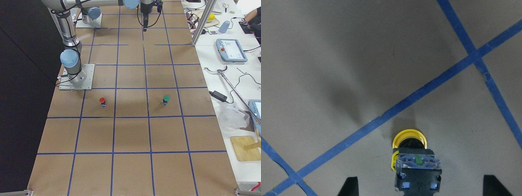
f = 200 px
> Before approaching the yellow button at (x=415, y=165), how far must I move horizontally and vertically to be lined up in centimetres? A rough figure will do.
Left by 0 centimetres; up by 1 centimetre.
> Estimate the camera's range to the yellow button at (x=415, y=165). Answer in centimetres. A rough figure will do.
16 centimetres.
